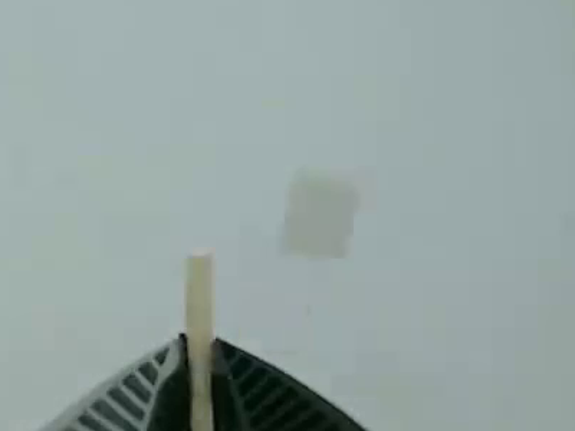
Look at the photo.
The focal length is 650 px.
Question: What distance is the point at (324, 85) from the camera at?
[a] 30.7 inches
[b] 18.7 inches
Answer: b

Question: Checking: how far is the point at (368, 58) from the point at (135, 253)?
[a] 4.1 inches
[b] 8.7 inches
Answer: b

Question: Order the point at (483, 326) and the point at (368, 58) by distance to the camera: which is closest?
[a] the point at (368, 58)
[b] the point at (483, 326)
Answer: a

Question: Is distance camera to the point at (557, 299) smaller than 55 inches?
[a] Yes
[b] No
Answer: a

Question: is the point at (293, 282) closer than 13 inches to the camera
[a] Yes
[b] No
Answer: b

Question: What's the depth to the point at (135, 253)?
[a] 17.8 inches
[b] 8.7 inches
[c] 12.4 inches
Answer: a

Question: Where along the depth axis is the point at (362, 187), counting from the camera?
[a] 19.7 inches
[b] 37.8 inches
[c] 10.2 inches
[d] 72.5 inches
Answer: a

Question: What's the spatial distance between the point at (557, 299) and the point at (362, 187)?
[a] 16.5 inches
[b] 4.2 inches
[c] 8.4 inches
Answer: c

